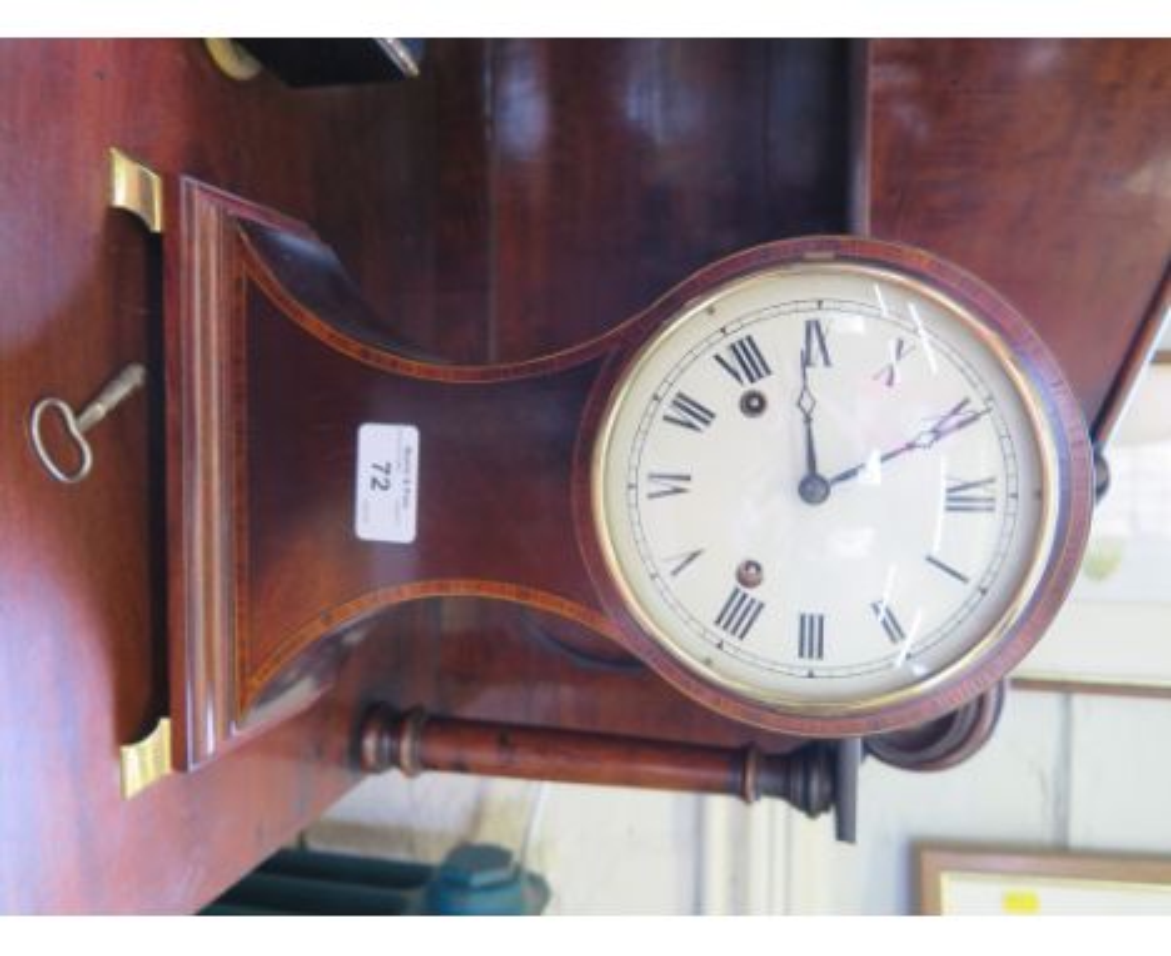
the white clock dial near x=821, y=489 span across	4.9 inches
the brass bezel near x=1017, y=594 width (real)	5.0 inches
